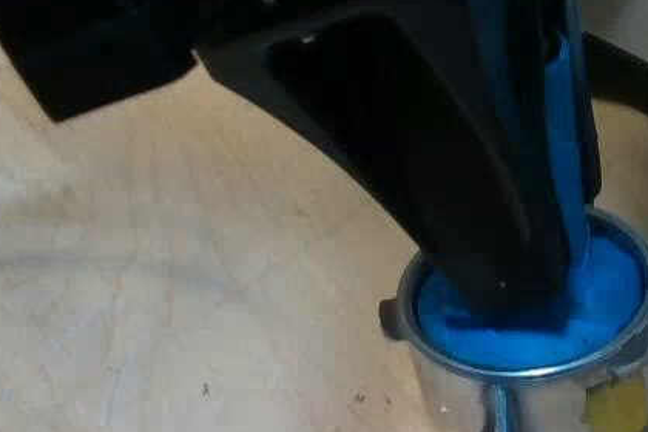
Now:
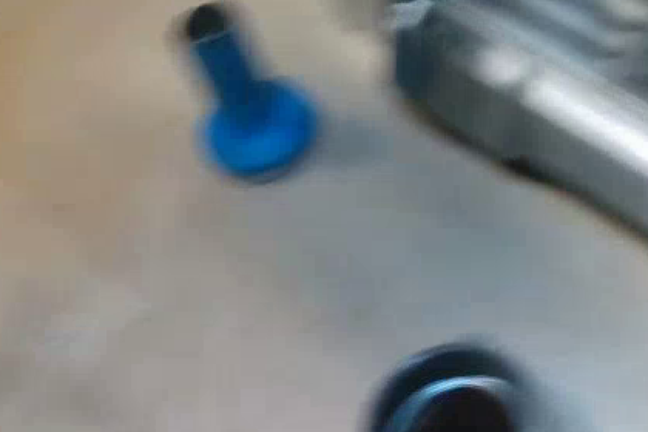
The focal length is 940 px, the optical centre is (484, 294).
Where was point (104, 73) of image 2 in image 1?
out of view
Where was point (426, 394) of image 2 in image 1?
hidden
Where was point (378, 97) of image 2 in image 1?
out of view
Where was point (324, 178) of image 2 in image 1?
hidden
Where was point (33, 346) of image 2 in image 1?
out of view
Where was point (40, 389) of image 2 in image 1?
out of view
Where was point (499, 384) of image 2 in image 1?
hidden
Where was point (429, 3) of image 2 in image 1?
out of view
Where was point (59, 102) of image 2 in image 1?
out of view
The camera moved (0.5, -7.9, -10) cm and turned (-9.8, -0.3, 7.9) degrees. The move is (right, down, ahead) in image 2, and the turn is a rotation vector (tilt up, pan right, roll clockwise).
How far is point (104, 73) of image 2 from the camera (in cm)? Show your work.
Same point in image 1: out of view, so can't triangulate
Estimated depth ~ 47.1 cm
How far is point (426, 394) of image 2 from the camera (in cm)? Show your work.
Same point in image 1: hidden, so can't triangulate
Estimated depth ~ 32.8 cm
